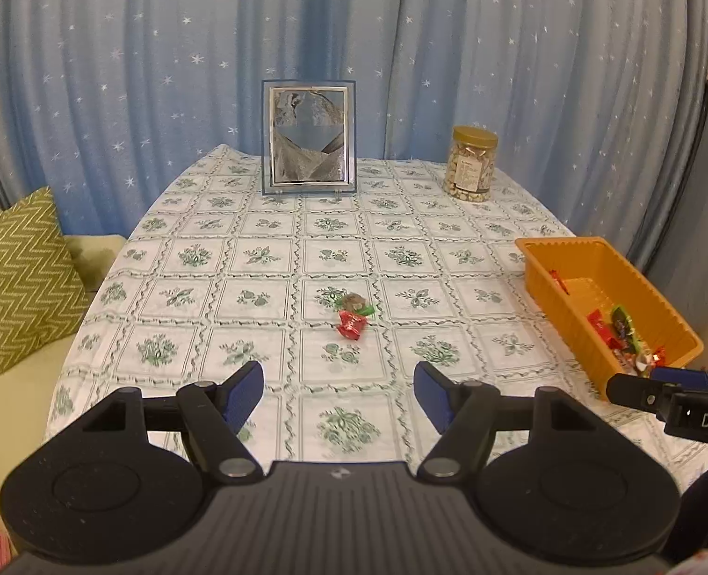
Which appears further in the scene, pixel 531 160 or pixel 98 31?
pixel 531 160

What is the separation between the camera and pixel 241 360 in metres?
0.340

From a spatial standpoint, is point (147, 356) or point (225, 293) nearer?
point (147, 356)

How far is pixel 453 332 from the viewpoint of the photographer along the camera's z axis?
39.4 cm

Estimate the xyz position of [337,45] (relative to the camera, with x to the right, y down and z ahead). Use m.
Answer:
(-0.034, -0.577, 0.693)

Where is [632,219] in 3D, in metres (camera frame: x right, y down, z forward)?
(1.124, -0.265, 1.062)

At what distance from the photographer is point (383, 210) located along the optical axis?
61.0 cm

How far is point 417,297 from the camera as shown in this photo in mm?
439

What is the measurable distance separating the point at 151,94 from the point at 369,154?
0.604 metres

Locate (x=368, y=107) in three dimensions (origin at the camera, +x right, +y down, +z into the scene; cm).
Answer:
(3.9, -43.7, 77.2)

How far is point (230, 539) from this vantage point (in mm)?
41

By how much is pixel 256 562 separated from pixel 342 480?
0.024 metres

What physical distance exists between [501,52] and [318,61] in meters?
0.479

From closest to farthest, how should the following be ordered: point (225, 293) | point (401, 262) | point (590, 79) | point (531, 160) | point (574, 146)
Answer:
point (225, 293)
point (401, 262)
point (590, 79)
point (574, 146)
point (531, 160)

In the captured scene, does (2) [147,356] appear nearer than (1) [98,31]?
Yes

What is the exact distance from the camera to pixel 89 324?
0.352 meters

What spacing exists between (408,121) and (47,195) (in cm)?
100.4

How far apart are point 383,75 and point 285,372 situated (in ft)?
2.379

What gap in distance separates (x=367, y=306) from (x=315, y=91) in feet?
1.372

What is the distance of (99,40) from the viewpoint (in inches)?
21.19

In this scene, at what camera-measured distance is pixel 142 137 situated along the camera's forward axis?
30.07 inches

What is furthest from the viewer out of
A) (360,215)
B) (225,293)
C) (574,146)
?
(574,146)

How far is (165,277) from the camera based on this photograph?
42.9 centimetres
